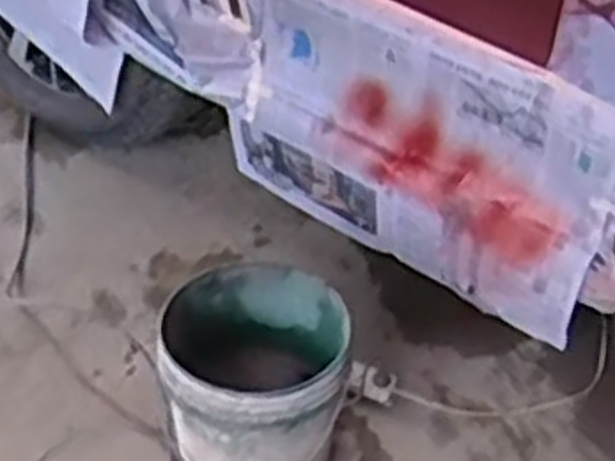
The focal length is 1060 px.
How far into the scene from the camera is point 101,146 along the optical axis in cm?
266.2

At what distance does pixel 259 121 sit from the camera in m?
2.193

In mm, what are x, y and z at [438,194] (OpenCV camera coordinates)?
(250, -69, 2003)

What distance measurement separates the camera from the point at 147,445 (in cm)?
191.7

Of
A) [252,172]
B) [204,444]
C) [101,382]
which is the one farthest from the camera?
[252,172]

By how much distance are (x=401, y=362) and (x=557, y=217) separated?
0.438 meters

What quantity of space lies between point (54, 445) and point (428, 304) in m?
0.788

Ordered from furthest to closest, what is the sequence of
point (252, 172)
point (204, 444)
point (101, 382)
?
1. point (252, 172)
2. point (101, 382)
3. point (204, 444)

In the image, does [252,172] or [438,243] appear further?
[252,172]

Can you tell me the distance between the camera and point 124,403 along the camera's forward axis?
200.9cm

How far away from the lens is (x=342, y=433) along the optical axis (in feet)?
6.351

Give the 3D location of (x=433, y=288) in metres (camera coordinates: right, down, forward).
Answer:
(0.261, 0.120, 2.176)

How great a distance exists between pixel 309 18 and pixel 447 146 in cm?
34.9

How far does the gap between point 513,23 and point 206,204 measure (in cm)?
100.0

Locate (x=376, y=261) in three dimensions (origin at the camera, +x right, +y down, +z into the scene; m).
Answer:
(0.148, 0.067, 2.250)

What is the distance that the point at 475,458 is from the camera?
1940mm

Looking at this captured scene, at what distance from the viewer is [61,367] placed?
207.7 cm

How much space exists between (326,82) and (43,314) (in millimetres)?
735

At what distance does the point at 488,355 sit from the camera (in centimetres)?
215.4

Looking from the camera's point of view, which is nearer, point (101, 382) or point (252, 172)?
point (101, 382)

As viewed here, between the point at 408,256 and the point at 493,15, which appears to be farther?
the point at 408,256

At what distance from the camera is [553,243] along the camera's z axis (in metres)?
1.875

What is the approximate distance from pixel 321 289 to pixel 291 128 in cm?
48.8
